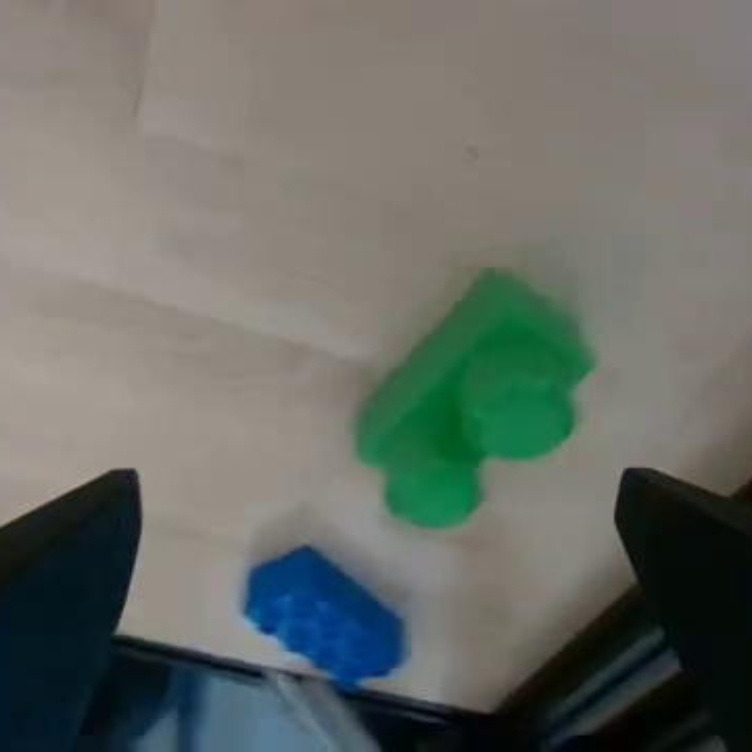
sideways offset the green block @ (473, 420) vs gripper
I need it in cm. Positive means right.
2.7
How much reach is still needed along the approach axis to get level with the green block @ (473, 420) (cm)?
5.0
